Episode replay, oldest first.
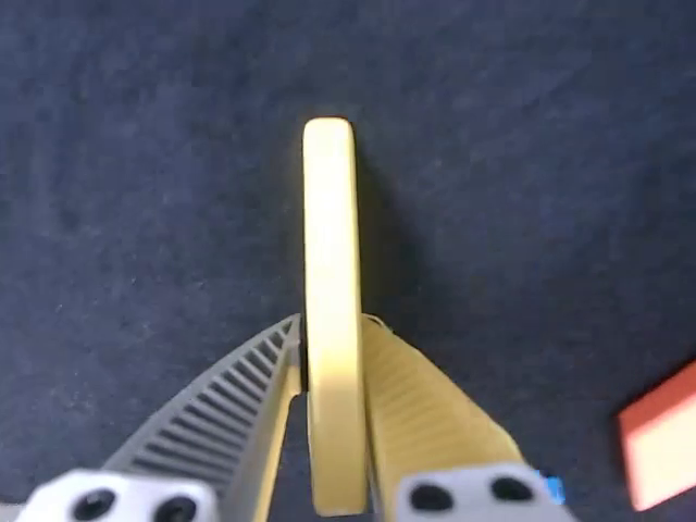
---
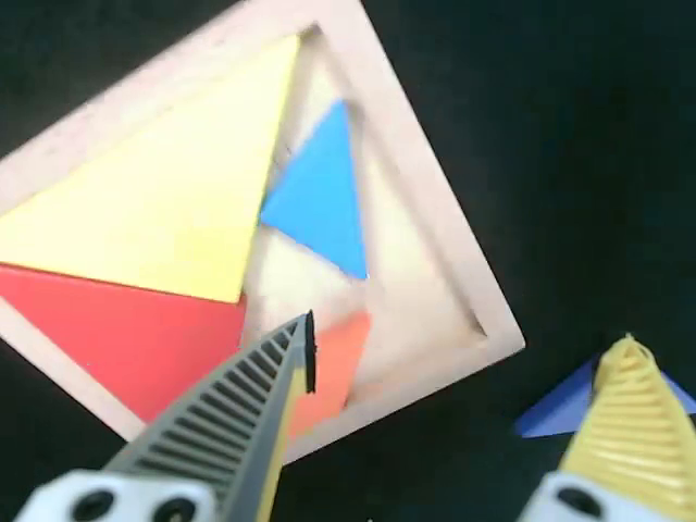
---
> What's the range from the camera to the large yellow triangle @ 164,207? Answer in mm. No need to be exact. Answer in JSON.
{"value_mm": 123}
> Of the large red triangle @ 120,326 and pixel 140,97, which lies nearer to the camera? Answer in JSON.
{"value": "pixel 140,97"}
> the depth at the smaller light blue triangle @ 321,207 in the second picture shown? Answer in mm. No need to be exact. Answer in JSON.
{"value_mm": 127}
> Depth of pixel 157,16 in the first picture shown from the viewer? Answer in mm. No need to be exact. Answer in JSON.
{"value_mm": 88}
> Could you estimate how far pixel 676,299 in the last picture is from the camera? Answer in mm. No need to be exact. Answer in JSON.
{"value_mm": 156}
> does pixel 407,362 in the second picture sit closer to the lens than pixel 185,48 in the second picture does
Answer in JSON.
{"value": false}
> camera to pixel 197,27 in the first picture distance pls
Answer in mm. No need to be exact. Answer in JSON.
{"value_mm": 88}
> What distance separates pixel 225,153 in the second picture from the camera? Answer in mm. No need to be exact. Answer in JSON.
{"value_mm": 120}
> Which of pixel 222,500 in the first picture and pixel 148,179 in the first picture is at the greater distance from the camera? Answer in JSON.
{"value": "pixel 148,179 in the first picture"}
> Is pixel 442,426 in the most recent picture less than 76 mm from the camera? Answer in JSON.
{"value": false}
